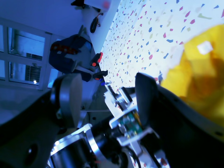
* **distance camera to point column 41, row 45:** 8 ft
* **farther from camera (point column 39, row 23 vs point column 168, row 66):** point column 39, row 23
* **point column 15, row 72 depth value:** 9 ft
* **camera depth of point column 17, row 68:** 8 ft
